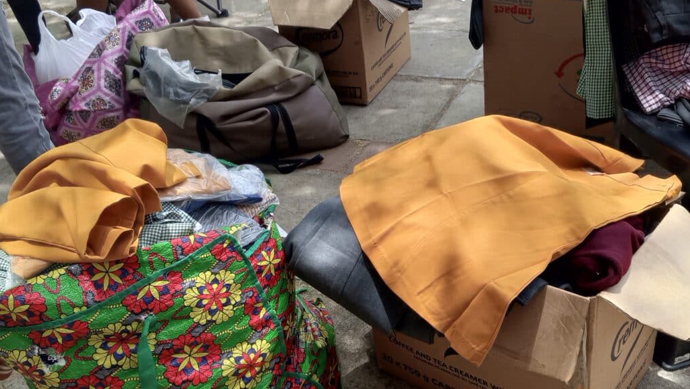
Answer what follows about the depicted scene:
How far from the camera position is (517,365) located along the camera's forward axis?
1602 mm

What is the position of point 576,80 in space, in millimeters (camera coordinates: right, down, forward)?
(939, -461, 2876)

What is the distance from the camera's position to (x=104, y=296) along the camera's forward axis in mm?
1617

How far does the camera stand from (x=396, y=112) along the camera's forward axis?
3524 mm

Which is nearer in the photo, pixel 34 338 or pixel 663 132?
pixel 34 338

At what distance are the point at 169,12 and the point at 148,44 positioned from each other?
1.91 meters

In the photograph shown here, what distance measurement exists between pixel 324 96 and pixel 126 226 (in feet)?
5.54

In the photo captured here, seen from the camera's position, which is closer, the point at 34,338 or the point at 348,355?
the point at 34,338

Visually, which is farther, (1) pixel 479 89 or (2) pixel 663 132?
(1) pixel 479 89

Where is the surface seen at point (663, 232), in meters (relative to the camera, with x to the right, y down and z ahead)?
(0.72, 0.09, 1.60)

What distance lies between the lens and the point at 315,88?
10.6 ft

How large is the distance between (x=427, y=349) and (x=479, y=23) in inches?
60.1

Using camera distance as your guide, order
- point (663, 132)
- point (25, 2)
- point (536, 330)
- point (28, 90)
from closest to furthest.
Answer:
point (536, 330) < point (663, 132) < point (28, 90) < point (25, 2)

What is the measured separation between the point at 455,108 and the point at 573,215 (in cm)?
188

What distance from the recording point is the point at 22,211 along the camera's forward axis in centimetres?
170

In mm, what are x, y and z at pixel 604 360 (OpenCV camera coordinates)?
(591, 379, 1636)

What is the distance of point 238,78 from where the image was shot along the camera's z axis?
3.32 m

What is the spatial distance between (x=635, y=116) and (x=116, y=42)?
2282 mm

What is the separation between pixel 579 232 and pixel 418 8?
2.06 metres

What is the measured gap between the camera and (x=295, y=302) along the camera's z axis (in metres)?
1.96

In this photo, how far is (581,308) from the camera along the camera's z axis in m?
1.49

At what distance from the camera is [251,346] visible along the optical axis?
1.77 m

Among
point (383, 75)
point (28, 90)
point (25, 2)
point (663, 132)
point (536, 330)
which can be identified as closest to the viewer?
point (536, 330)
